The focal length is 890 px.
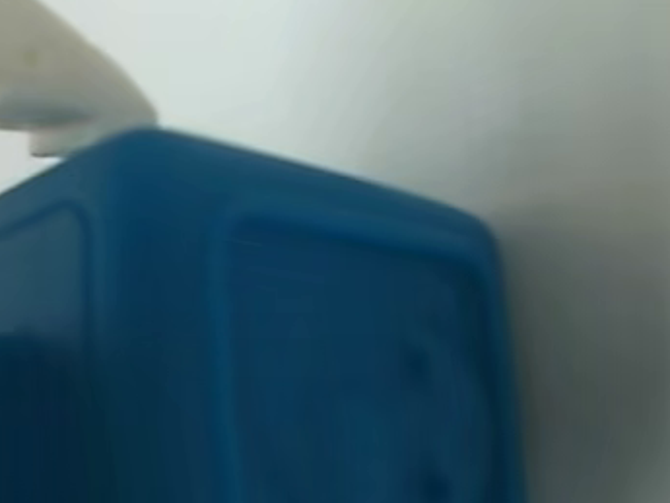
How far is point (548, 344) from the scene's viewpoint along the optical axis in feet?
0.801

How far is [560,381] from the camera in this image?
0.241m

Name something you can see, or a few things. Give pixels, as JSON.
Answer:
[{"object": "blue square", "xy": [235, 445]}]

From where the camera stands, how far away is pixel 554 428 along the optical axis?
0.240m

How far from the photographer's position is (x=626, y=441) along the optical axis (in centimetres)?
22.7
